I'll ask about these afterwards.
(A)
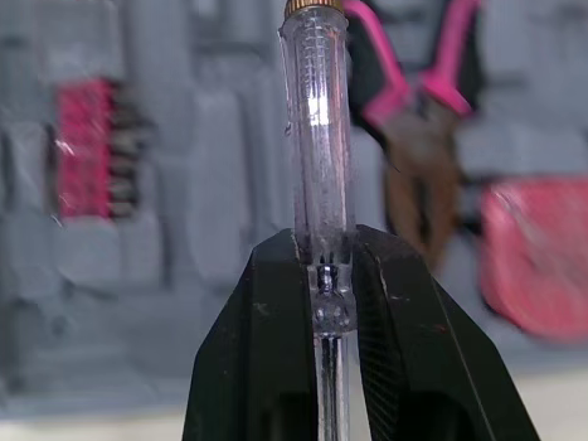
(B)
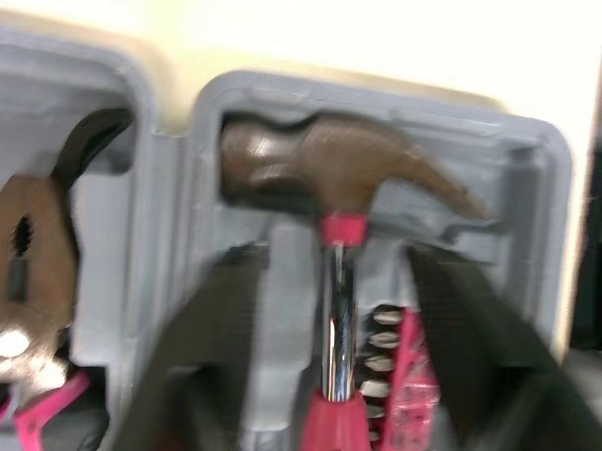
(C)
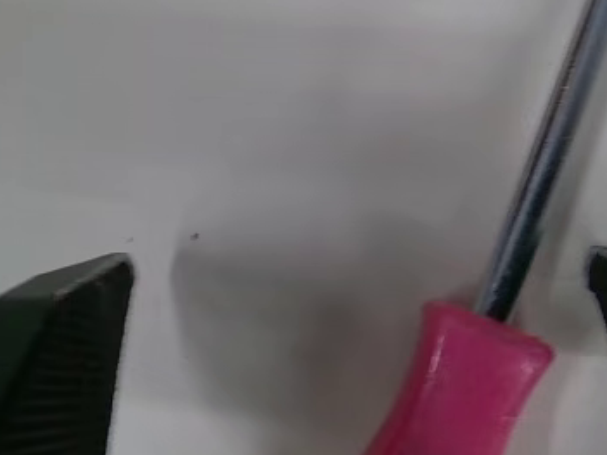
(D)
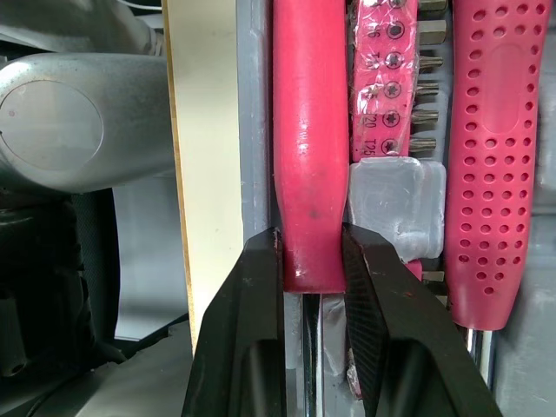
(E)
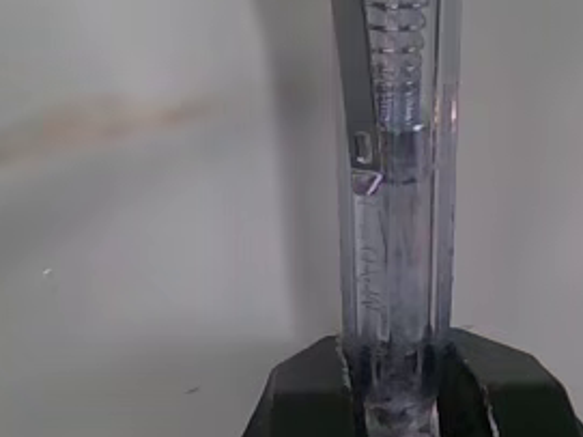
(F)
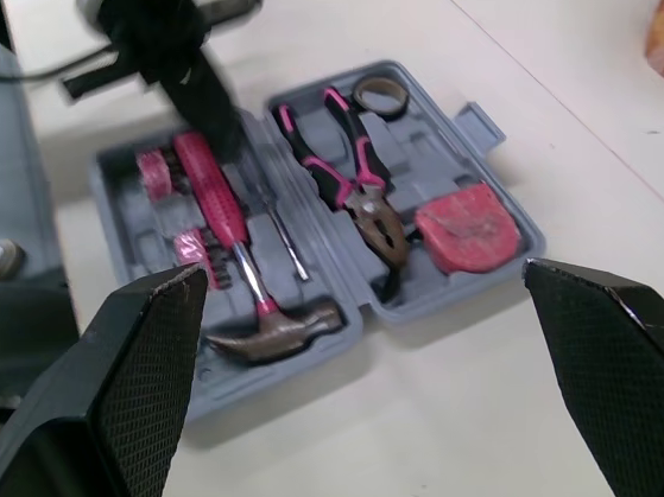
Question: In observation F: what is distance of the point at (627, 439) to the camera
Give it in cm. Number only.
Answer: 7.1

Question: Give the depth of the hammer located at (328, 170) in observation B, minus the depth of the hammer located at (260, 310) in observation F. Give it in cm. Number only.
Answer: -15.9

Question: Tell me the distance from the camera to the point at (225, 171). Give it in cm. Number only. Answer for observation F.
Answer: 32.5

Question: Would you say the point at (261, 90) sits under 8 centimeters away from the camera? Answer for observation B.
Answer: no

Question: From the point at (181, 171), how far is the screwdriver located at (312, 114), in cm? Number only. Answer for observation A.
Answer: 8.5

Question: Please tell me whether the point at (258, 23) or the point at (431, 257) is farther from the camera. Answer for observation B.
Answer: point at (258, 23)

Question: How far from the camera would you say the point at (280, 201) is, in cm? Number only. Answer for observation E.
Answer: 9.3

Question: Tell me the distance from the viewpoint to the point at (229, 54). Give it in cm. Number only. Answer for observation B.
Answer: 11.5

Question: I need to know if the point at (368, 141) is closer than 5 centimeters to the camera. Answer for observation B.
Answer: no

